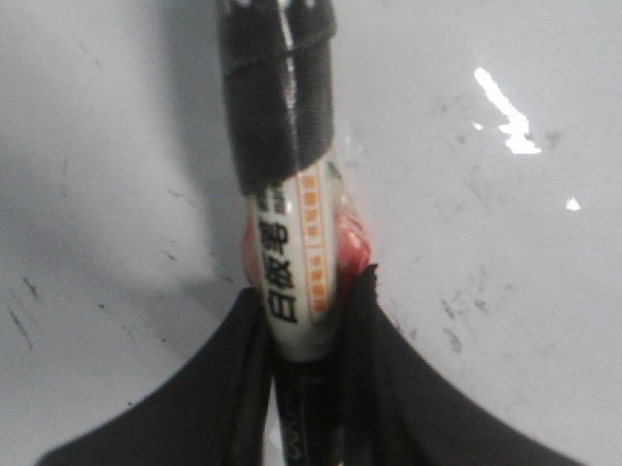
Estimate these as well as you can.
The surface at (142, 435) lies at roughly 7 cm from the camera.
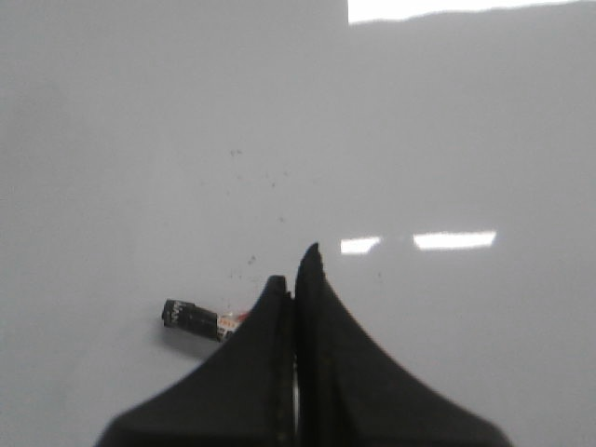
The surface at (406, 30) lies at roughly 40 cm from the camera.
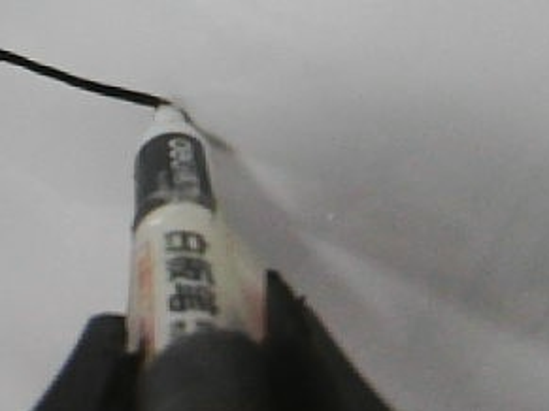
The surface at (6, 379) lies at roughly 30 cm from the camera.
